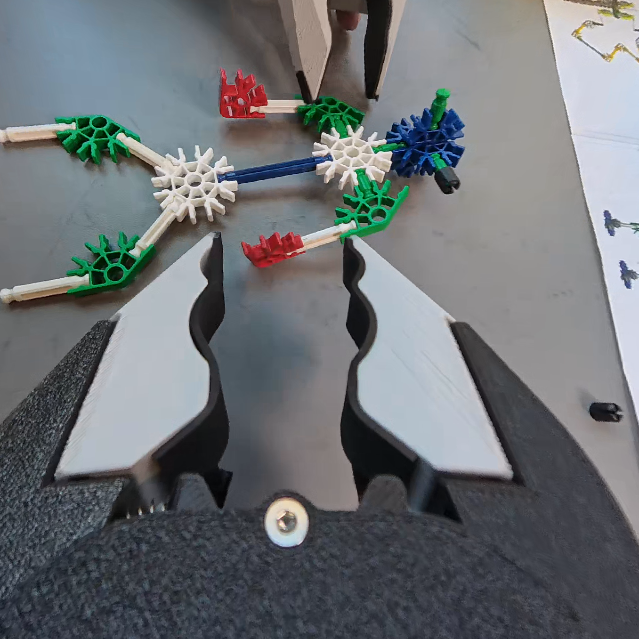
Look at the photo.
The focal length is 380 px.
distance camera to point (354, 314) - 4.2 inches
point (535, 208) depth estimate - 8.6 inches
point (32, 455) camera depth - 2.5 inches
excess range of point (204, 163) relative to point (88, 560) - 4.5 inches
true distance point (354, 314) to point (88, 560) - 3.0 inches
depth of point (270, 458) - 6.3 inches
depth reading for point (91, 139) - 6.1 inches
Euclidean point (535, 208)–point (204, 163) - 7.2 inches
